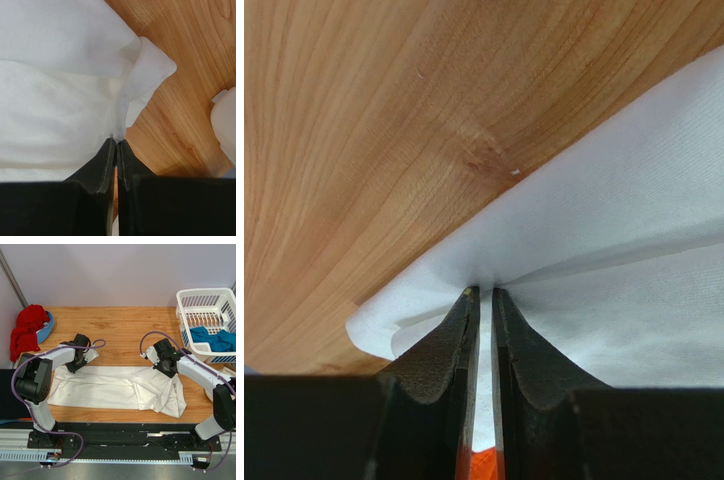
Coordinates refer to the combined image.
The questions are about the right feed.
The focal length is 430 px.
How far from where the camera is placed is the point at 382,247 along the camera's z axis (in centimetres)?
15.9

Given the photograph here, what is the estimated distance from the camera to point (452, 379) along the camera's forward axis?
7.3 centimetres

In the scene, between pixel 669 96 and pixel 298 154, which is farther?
pixel 298 154

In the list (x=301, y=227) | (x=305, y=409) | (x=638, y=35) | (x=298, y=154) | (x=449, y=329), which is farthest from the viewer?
(x=301, y=227)

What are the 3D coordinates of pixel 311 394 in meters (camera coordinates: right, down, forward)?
(-0.013, 0.011, 0.032)

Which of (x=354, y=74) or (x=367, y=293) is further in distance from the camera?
(x=367, y=293)

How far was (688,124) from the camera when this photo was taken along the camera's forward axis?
3.27 inches

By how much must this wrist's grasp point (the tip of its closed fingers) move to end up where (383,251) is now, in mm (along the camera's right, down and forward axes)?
(-38, -16, 12)

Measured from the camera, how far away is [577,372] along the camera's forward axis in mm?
77

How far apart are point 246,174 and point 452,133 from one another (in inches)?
3.59

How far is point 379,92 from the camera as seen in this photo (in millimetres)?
110

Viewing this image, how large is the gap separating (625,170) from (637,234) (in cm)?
2.0

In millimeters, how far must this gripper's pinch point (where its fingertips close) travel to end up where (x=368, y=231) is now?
48

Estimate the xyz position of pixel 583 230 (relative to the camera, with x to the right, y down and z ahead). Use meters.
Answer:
(0.026, -0.002, 0.113)

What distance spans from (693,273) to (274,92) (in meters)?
0.12

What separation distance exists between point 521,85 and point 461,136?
0.073ft

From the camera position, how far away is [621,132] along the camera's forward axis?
91 millimetres

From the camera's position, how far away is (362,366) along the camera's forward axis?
25.5cm

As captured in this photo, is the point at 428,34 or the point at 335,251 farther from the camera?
the point at 335,251

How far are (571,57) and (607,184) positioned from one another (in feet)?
0.10

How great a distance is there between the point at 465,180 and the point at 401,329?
0.08 meters

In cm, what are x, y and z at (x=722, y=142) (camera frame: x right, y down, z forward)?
(4.6, -1.9, 8.3)

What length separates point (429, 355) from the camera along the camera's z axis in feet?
0.28

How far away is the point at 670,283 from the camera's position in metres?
0.11

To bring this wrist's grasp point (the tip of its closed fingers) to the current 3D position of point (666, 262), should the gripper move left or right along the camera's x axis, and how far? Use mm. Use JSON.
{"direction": "right", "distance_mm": 46}

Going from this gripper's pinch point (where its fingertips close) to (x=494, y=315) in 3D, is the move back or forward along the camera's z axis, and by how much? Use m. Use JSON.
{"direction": "back", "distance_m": 0.030}

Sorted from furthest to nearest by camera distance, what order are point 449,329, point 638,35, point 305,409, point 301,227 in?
1. point 301,227
2. point 449,329
3. point 638,35
4. point 305,409
